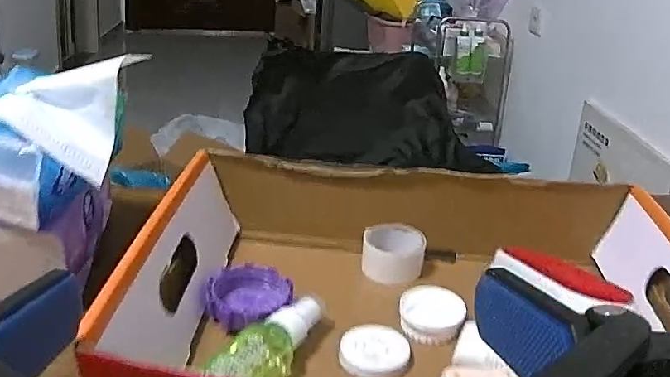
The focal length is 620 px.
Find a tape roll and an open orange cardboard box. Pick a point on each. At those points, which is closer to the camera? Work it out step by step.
Tape roll: at (392, 251), depth ≈ 43.9 cm
Open orange cardboard box: at (130, 287), depth ≈ 29.0 cm
Compare the depths: 29.0 < 43.9
Answer: open orange cardboard box
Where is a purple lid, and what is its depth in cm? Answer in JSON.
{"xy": [246, 295], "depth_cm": 37.0}
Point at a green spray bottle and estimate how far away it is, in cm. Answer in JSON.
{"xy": [262, 345], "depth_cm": 30.8}
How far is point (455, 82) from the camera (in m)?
1.91
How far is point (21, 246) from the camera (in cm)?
34.6
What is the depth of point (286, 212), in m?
0.45
